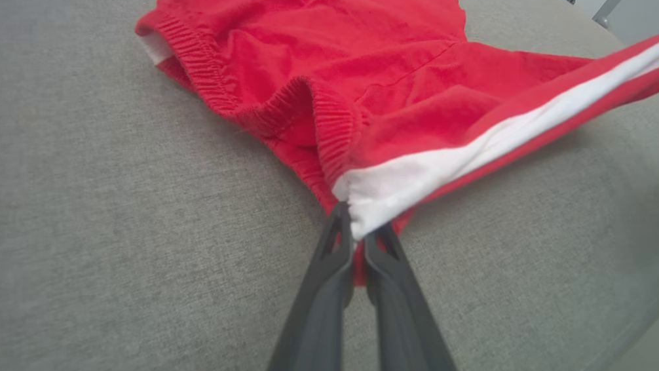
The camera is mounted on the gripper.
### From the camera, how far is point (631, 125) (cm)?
29 cm

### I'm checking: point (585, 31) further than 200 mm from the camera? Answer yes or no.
yes

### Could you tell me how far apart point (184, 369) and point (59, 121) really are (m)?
0.14 m

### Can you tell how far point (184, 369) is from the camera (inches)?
5 in

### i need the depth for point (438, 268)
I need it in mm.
170 mm

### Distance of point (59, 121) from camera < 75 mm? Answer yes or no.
no

